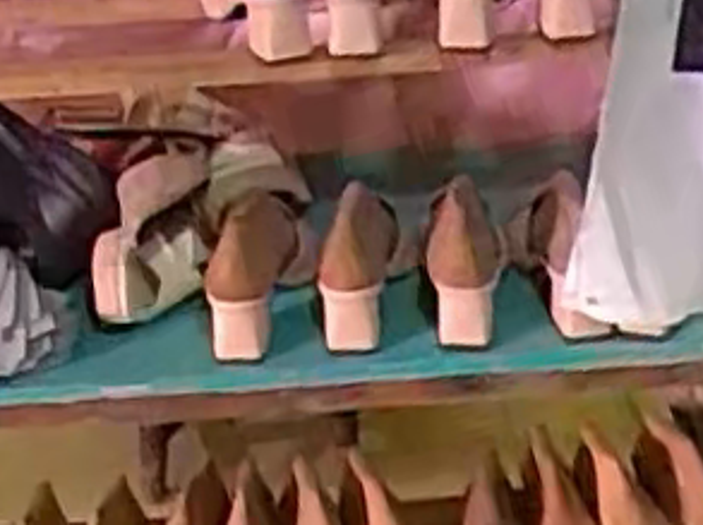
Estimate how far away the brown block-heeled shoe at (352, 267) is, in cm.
130.5
